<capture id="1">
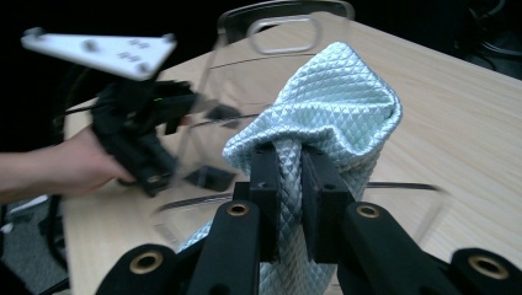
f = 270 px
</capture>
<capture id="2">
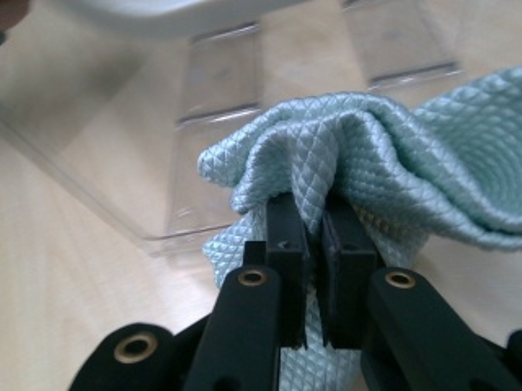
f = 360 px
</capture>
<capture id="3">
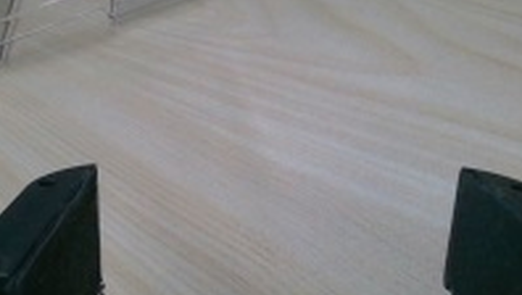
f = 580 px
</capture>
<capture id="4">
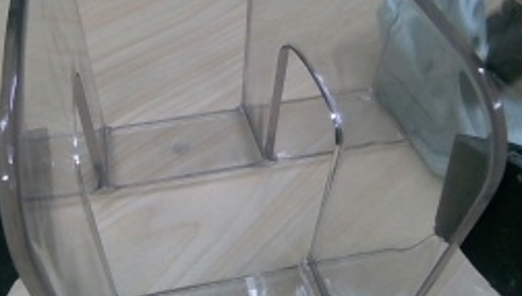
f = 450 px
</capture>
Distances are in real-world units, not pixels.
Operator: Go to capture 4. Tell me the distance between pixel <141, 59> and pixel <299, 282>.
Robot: 0.170 m.
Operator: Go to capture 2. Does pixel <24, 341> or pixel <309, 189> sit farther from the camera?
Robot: Pixel <24, 341>.
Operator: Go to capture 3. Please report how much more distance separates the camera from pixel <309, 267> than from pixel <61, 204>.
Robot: 0.068 m.
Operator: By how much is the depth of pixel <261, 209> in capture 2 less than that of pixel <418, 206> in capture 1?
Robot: 0.169 m.
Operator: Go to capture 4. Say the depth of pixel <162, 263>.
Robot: 0.188 m.
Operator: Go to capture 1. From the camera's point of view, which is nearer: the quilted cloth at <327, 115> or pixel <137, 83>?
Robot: The quilted cloth at <327, 115>.
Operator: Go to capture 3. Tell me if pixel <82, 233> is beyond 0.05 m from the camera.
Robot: Yep.
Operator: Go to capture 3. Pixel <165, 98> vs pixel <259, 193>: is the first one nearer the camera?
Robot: Nope.
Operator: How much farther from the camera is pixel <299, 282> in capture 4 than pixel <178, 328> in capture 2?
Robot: 0.057 m.
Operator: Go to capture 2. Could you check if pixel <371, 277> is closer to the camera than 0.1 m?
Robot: Yep.
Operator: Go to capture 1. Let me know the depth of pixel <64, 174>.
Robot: 0.240 m.
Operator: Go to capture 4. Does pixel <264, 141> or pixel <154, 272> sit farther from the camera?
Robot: Pixel <264, 141>.
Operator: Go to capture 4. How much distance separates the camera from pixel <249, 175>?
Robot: 0.224 m.
